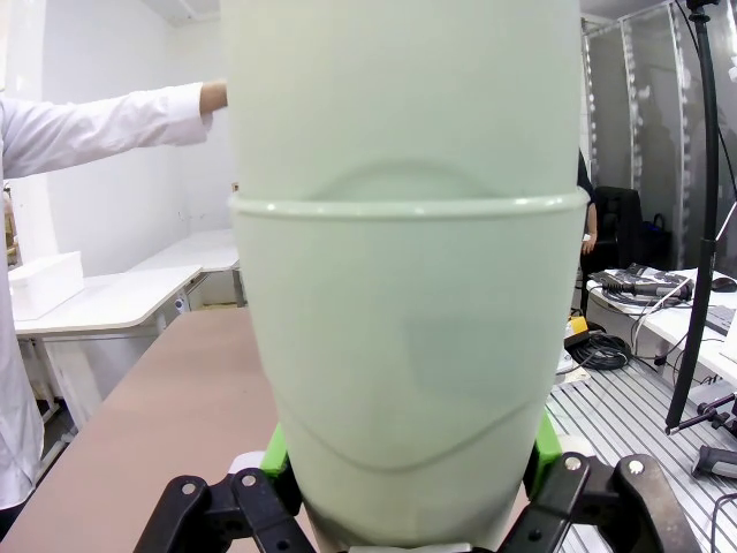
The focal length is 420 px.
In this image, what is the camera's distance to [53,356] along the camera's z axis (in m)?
1.633

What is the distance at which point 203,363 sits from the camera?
28.41 inches

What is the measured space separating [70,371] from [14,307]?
30.87 inches

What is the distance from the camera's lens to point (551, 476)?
85 mm

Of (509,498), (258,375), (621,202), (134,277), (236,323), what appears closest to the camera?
(509,498)

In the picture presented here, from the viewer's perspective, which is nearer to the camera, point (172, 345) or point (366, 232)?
point (366, 232)

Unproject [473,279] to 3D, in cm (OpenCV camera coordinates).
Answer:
(1.6, -0.1, 6.3)

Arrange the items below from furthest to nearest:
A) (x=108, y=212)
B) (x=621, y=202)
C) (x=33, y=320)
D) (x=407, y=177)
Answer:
(x=621, y=202) > (x=108, y=212) > (x=33, y=320) > (x=407, y=177)

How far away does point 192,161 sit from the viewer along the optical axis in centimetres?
311.1

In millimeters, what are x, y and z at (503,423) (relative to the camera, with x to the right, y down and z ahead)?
(27, 28, 78)

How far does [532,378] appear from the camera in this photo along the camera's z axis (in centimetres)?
7.7

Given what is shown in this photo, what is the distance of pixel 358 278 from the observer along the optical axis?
63 millimetres

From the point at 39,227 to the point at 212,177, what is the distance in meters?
1.819

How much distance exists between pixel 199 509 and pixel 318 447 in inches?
1.37

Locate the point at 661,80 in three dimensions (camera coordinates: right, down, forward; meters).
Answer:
(2.267, -1.587, 2.396)

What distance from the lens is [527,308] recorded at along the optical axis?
0.222 ft

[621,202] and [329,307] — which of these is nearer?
[329,307]

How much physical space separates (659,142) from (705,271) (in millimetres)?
3077

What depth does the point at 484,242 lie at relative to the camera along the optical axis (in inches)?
2.38

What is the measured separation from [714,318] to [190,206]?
3.434 m

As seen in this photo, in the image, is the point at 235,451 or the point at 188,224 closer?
the point at 235,451

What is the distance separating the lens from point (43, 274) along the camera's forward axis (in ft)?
3.564

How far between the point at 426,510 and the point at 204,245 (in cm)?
258.1
